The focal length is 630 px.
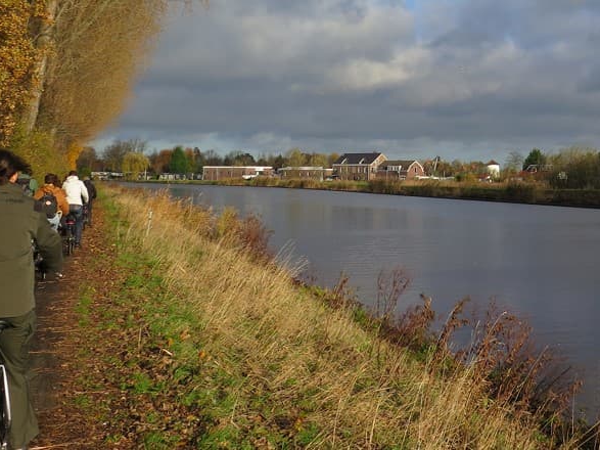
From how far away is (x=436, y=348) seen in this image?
346 inches

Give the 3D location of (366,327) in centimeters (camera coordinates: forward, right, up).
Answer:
(1113, 117, -181)

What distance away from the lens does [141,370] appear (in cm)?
574

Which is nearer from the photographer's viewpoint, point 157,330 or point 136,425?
point 136,425

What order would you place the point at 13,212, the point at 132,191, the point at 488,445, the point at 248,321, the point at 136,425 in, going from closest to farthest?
the point at 13,212
the point at 136,425
the point at 488,445
the point at 248,321
the point at 132,191

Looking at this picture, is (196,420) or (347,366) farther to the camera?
(347,366)

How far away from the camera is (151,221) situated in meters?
18.9

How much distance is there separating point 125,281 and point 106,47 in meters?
16.3

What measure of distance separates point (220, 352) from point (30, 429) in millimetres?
3071

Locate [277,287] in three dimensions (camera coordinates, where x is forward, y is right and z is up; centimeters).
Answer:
(1117, -40, -111)

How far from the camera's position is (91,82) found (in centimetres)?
2664

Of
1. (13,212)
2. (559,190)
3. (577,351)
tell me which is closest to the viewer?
(13,212)

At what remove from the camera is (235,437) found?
449 centimetres

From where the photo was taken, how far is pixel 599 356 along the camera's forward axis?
10566mm

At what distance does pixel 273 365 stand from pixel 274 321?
2.36 meters

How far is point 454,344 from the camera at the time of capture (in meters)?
10.8

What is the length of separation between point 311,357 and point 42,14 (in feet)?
35.5

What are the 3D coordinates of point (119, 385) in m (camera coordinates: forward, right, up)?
(5.35, -1.54, -1.36)

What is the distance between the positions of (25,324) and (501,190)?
71.9 metres

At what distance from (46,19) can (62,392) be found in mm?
12365

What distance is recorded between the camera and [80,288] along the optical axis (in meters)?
9.45

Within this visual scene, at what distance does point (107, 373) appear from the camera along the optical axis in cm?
563

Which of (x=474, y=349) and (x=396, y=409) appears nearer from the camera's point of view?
(x=396, y=409)
